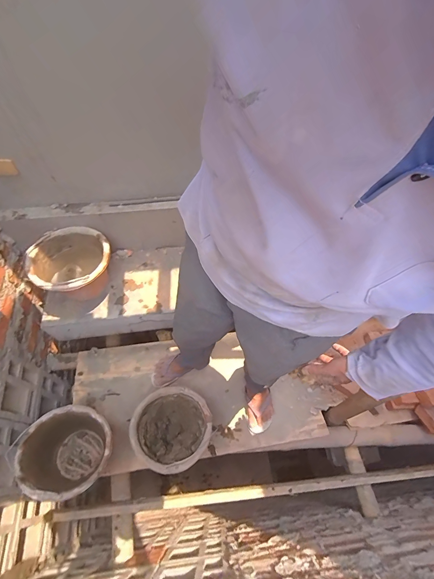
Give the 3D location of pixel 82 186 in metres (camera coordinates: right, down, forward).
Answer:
(-0.414, -0.316, 0.895)

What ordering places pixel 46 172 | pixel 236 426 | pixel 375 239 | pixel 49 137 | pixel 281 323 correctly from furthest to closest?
pixel 236 426 > pixel 46 172 > pixel 49 137 > pixel 281 323 > pixel 375 239

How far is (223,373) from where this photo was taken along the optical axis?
1153 millimetres

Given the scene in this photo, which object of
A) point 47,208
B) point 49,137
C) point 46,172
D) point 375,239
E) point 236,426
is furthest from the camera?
point 236,426

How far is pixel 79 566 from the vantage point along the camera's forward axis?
0.859m

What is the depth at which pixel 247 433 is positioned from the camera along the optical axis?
3.379 ft

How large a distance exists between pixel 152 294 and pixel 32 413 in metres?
0.559

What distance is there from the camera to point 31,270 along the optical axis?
881mm

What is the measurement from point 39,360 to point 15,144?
0.736 meters

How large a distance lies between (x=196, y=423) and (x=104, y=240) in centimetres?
67.1

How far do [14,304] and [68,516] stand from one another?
2.335 ft

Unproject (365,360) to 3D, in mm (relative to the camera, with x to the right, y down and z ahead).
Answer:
(251, 122, 475)

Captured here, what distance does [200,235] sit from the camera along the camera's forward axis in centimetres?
40.6

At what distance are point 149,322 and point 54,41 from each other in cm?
74.6

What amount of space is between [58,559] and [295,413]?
0.971 m

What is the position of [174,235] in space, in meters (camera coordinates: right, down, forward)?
(-0.156, -0.197, 1.068)

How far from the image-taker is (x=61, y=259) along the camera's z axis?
95.8 cm

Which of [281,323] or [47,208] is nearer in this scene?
[281,323]

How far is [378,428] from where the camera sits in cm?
104.9

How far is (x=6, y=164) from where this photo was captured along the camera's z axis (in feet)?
2.679

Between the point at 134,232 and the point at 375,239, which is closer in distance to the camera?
the point at 375,239

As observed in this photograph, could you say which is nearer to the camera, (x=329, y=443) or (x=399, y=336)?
(x=399, y=336)

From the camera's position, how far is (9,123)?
0.674 metres
